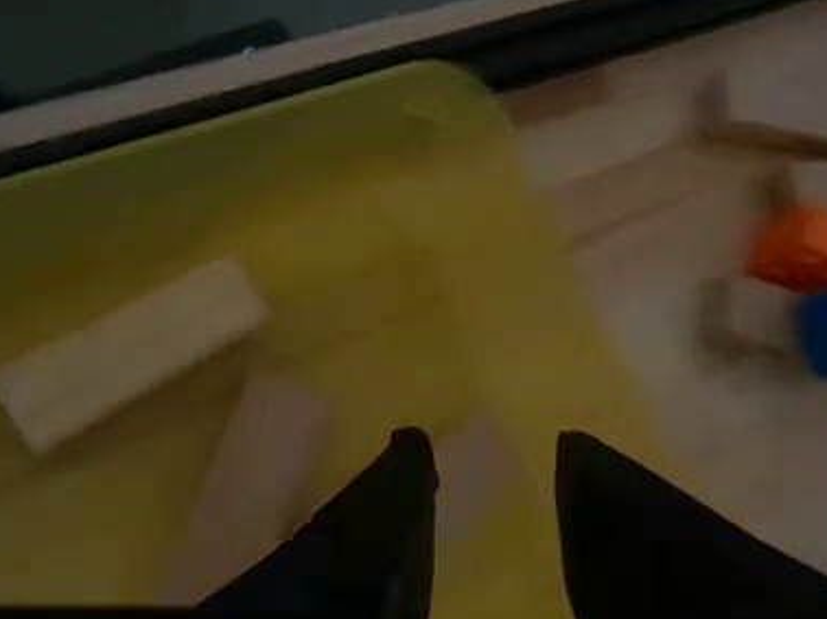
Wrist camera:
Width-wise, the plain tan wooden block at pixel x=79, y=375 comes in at 24 mm.
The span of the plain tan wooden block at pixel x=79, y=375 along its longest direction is 72 mm.
